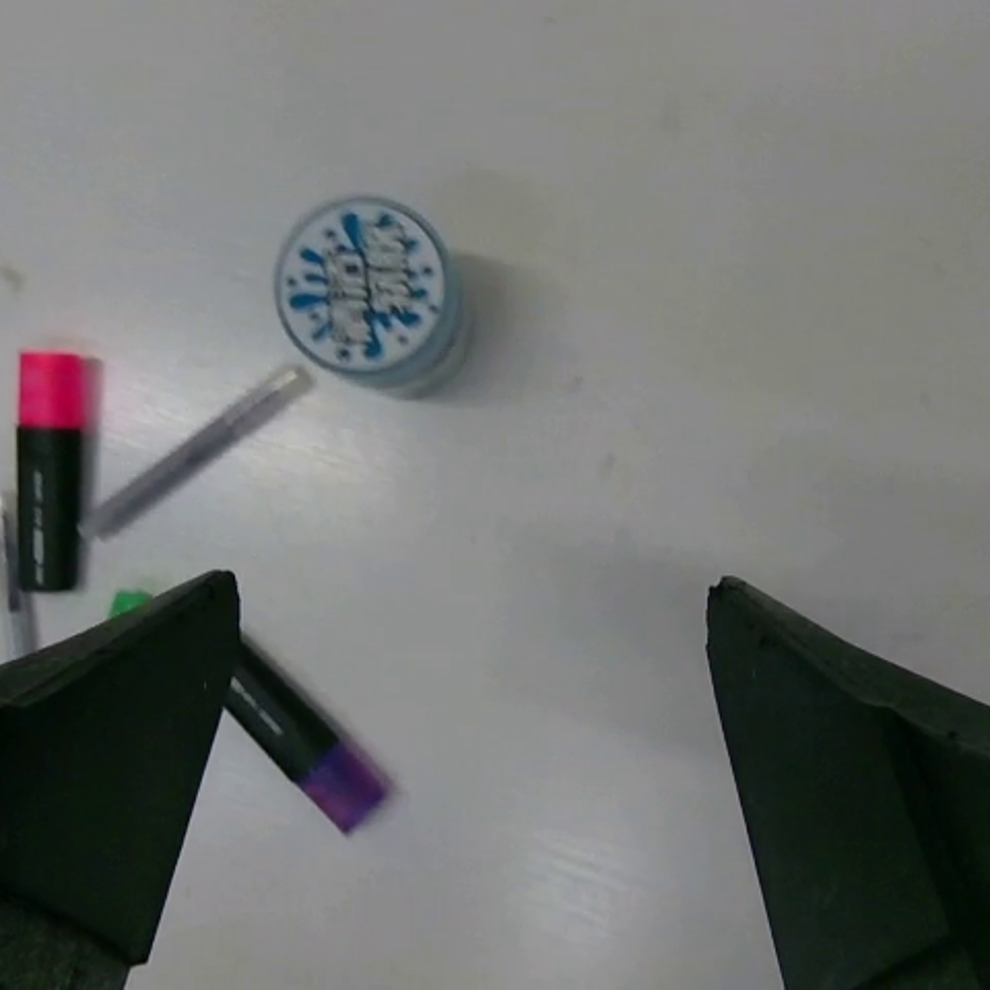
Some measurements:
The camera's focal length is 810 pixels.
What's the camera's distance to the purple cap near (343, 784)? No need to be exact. 34 cm.
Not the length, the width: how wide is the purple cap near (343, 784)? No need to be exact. 3 cm.
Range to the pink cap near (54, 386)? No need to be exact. 35 cm.
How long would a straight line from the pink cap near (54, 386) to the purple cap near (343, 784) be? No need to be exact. 21 cm.
